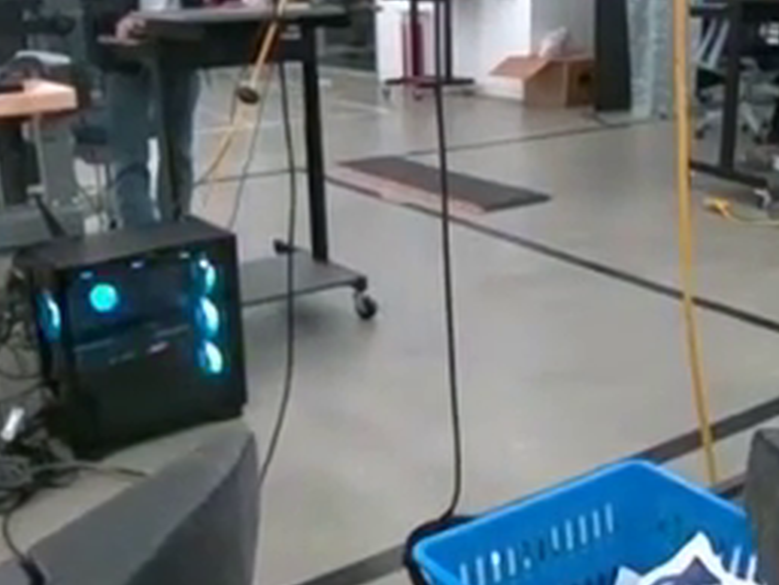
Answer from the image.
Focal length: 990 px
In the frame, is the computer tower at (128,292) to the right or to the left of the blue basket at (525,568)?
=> left
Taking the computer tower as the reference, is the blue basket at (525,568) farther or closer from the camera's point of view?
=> closer
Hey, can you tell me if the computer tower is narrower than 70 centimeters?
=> yep
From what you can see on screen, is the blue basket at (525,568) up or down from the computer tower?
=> down
